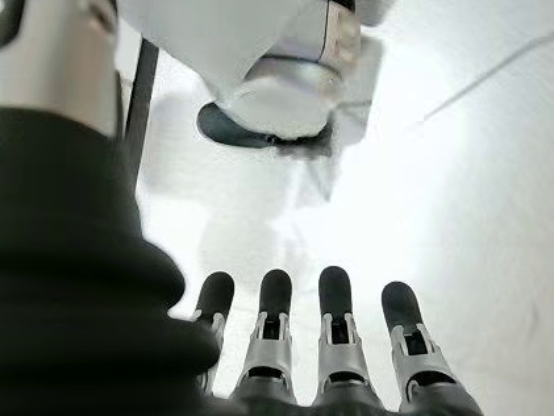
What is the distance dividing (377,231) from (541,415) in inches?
14.32

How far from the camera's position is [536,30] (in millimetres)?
552

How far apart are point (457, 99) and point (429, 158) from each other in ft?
0.300

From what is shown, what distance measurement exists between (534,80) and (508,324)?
13.83 inches

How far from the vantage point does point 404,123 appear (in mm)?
569

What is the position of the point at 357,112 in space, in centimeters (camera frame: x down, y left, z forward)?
(-13.8, -11.6, 57.2)

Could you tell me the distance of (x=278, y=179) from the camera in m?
0.587

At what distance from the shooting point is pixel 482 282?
1.835 feet

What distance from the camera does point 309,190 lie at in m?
0.583

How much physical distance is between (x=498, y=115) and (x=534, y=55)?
0.310 feet

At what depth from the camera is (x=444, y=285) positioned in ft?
1.852

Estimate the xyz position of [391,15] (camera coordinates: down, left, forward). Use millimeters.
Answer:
(-273, -162, 567)

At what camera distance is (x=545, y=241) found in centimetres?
55.3

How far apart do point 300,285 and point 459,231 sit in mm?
248

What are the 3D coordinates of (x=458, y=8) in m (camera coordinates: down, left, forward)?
(-0.281, -0.256, 0.561)

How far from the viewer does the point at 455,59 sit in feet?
1.845

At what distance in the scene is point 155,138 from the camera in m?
0.608

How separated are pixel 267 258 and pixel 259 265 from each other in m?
0.016
